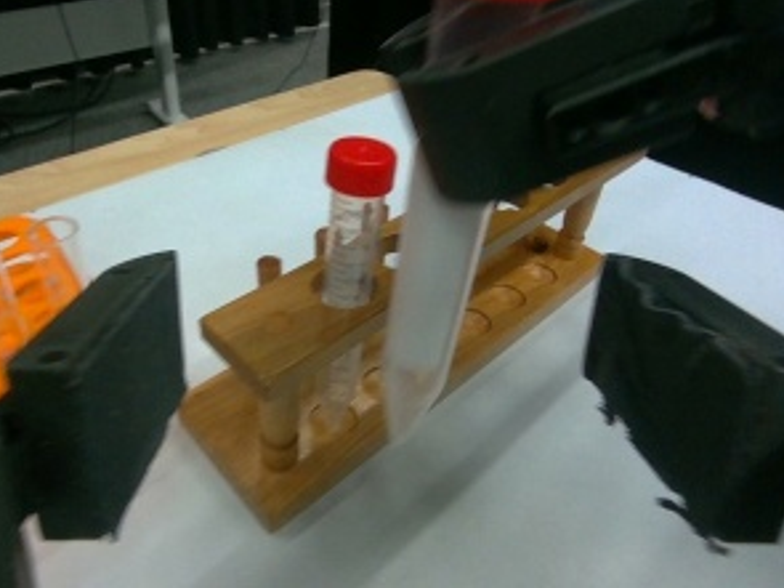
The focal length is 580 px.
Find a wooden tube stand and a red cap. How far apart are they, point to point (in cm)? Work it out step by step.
Wooden tube stand: at (275, 331), depth ~ 17.6 cm
Red cap: at (362, 155), depth ~ 16.8 cm
Offset in the image plane ~ 5.8 cm
Depth offset = 17.6 - 16.8 = 0.8 cm
Total distance = sqrt(offset in the image plane**2 + depth offset**2) = sqrt(5.8**2 + 0.8**2) = 5.9 cm
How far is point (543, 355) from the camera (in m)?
0.289
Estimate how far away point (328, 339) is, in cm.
17.4
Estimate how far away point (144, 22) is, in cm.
166.8
